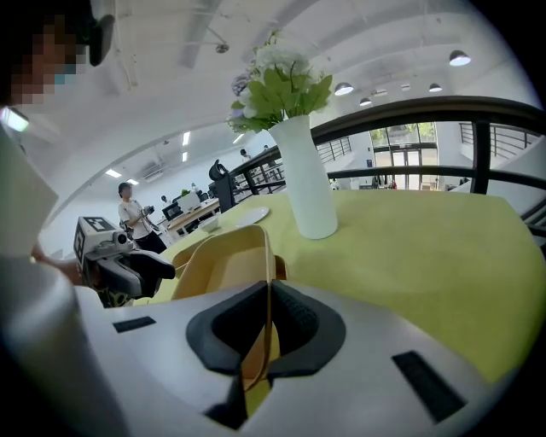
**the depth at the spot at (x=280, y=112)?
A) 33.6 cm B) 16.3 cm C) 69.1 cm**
B) 16.3 cm

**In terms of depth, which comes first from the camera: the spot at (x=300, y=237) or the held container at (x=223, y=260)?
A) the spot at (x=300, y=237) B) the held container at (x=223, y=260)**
B) the held container at (x=223, y=260)

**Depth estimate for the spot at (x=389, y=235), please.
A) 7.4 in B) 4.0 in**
A) 7.4 in

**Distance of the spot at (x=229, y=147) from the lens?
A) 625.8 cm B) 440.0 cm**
B) 440.0 cm

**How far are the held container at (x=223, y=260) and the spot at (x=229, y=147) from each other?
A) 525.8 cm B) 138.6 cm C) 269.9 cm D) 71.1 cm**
A) 525.8 cm

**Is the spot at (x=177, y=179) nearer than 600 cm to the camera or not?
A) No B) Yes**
B) Yes

